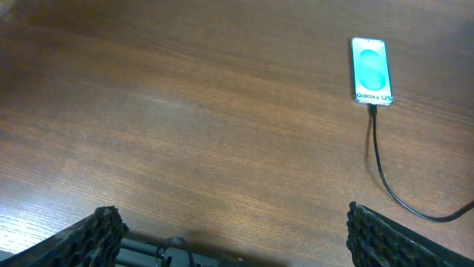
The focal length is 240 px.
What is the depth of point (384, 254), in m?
0.078
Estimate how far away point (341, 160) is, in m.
0.409
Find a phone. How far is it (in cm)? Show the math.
Position in the image: (372, 87)
Opposite edges: (353, 72), (388, 70)
Span in the image = √((388 - 353)² + (72 - 70)²) = 35 px
True span ≈ 7.1 cm
Depth = focal length · true span / span in the image = 240 · 7.1 / 35 = 48.7 cm
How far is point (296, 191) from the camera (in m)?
0.389
